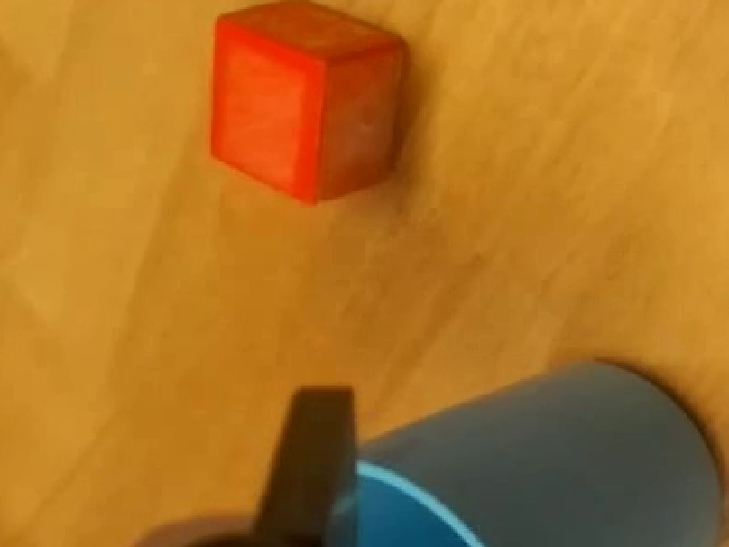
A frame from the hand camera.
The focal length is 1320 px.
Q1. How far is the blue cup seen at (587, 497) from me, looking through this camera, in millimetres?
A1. 252 millimetres

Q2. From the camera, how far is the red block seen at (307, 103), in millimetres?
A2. 302 millimetres

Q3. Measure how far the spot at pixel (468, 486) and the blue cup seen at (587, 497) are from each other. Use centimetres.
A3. 2.9 centimetres

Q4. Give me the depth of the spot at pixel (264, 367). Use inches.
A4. 15.3 inches

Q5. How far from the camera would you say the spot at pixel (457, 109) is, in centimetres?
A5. 30.8 centimetres

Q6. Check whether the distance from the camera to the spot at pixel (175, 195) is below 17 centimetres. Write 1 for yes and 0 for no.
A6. 0

